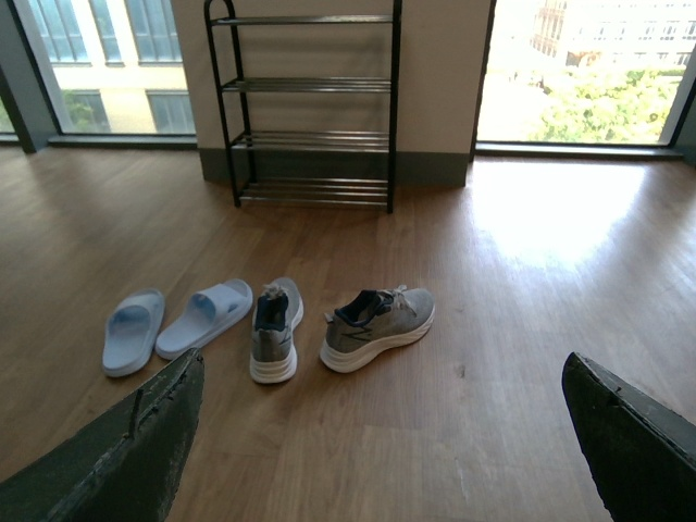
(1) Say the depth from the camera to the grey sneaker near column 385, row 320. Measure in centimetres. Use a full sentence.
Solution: Relative to the camera, the grey sneaker near column 385, row 320 sits at a depth of 78.5 centimetres.
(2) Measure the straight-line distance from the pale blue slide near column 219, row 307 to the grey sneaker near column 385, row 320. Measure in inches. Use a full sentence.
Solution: The pale blue slide near column 219, row 307 and the grey sneaker near column 385, row 320 sit about 13.0 inches from each other.
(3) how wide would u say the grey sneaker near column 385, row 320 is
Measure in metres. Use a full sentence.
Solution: The real width of the grey sneaker near column 385, row 320 is roughly 0.112 metres.
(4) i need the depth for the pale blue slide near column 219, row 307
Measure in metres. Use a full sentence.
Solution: In camera coordinates, the pale blue slide near column 219, row 307 has a depth of 0.853 metres.
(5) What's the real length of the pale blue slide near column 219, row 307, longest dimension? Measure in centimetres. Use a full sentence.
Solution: The maximum extent of the pale blue slide near column 219, row 307 is roughly 22.0 centimetres.
